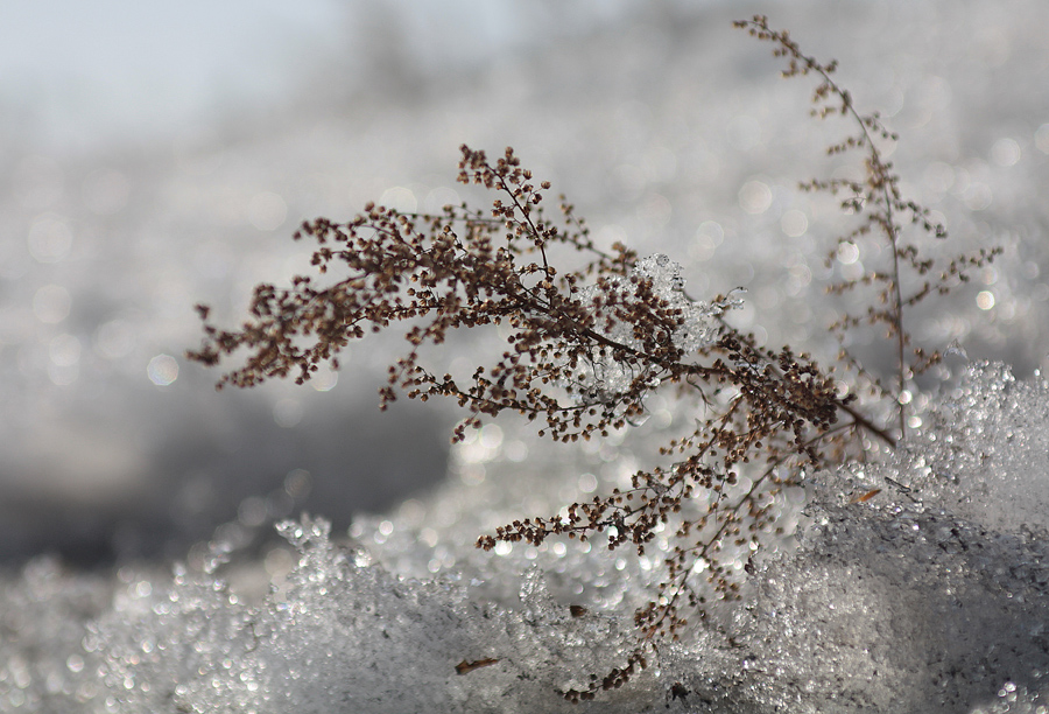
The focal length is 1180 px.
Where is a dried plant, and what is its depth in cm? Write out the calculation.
Location: (597, 355)
Edges: (201, 308), (888, 436)
Size in pixels = sqrt((888 - 201)**2 + (436 - 308)**2) = 699 px
Physical size ~ 14.0 cm
Depth = focal length * physical size / size in pixels = 1180 * 14.0 / 699 = 23.6 cm
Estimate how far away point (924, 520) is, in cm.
23.3
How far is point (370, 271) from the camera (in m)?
0.216
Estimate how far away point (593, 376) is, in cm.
23.5
